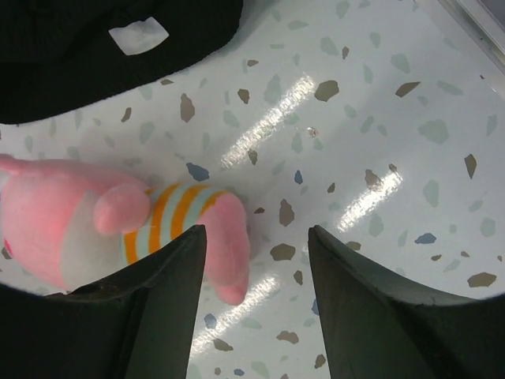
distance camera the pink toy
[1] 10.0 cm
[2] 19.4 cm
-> [2]
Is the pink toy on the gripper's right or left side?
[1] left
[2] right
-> [1]
